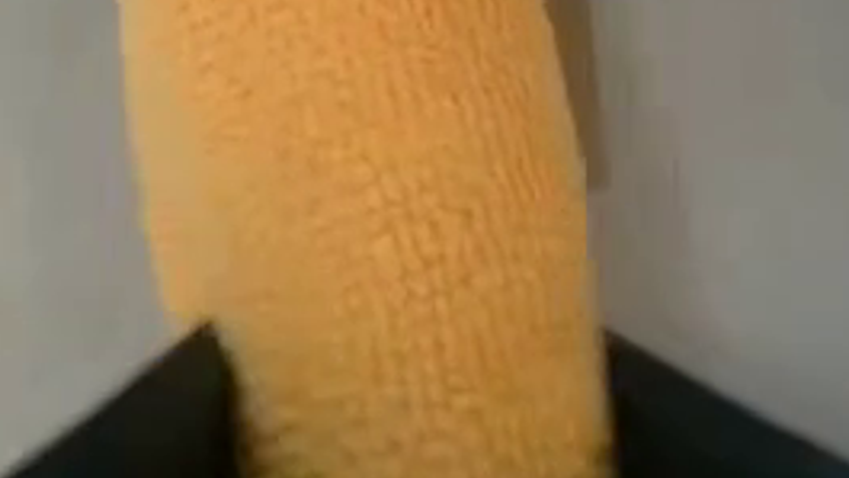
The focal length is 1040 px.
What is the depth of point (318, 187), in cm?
9.1
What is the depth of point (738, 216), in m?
0.105
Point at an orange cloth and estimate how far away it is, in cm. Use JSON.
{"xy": [360, 174], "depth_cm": 9.1}
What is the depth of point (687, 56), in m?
0.110
